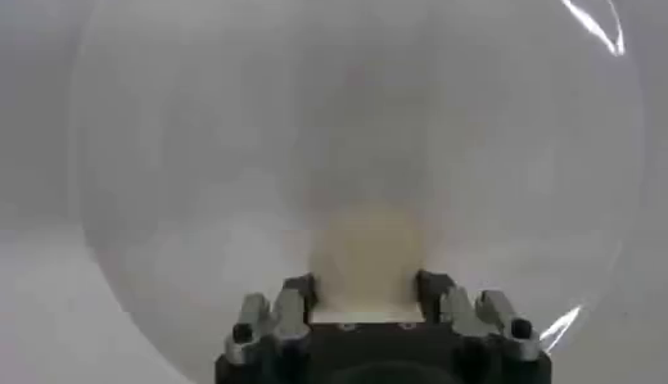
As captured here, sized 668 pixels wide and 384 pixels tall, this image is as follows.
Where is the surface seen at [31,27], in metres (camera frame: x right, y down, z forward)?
(-0.152, -0.082, 0.211)

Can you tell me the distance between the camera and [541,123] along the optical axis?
0.245 metres

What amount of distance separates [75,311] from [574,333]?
306mm

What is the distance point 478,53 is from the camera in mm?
237

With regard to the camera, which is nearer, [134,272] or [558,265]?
[134,272]

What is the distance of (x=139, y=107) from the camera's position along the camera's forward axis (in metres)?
0.212

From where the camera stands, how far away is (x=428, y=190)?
245 millimetres

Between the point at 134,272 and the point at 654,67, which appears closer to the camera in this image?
the point at 134,272

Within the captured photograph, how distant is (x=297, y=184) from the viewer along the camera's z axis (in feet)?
0.765

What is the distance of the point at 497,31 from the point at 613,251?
0.153 meters

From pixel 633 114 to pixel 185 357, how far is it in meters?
0.297

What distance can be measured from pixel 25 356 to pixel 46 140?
11.6 centimetres

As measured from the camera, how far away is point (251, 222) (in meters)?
0.232

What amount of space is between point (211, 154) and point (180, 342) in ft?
0.340

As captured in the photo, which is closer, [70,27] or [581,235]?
[70,27]

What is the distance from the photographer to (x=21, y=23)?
0.211 meters

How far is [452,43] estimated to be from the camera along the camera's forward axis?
0.769ft

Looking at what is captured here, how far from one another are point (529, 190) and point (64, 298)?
0.270m

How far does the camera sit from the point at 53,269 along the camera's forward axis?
8.85 inches

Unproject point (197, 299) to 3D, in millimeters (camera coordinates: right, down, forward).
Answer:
(-74, 59, 231)

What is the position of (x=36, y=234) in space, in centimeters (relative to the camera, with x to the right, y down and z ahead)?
(-15.5, 2.2, 22.2)
